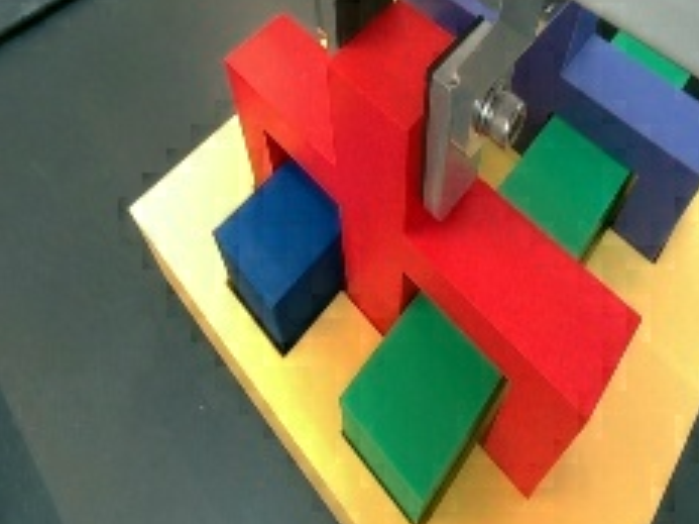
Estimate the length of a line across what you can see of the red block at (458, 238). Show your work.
Physical span ≈ 15.4 cm
Endpoints: (280, 16), (592, 406)
Span in the image = √((592 - 280)² + (406 - 16)²) = 499 px
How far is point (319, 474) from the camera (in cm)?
17.5
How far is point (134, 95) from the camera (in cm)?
33.4
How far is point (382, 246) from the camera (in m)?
0.158
